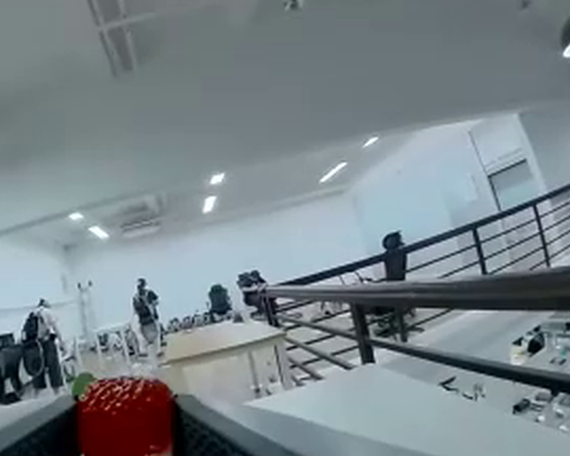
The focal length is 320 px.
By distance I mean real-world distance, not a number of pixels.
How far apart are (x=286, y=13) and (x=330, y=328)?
10.735ft

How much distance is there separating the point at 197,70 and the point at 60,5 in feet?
4.869

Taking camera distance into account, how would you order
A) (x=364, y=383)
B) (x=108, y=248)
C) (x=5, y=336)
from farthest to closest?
(x=108, y=248), (x=5, y=336), (x=364, y=383)

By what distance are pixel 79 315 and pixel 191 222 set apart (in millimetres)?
2952

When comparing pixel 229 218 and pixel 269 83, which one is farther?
pixel 229 218

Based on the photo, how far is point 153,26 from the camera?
8.537ft

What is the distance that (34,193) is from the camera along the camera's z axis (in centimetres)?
235.1

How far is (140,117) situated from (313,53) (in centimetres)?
198.6

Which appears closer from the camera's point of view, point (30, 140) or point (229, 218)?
point (30, 140)

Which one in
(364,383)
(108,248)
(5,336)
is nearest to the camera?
(364,383)

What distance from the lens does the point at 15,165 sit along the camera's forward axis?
7.535 ft

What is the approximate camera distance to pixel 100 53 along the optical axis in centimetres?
243.6

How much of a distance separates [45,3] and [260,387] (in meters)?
3.960

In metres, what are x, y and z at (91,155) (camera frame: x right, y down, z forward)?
(-1.764, -0.742, 2.584)

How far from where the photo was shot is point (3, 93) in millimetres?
2097

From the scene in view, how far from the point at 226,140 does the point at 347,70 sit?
5.251 feet

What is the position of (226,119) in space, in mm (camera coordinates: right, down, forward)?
(-512, -1072, 3068)

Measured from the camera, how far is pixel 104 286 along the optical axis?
5.486 m

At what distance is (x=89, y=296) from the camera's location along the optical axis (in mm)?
5333

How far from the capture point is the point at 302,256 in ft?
22.395

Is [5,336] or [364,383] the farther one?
[5,336]

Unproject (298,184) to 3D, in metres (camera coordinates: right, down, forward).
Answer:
(0.286, -0.856, 6.678)

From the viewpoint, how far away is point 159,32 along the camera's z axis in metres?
2.731
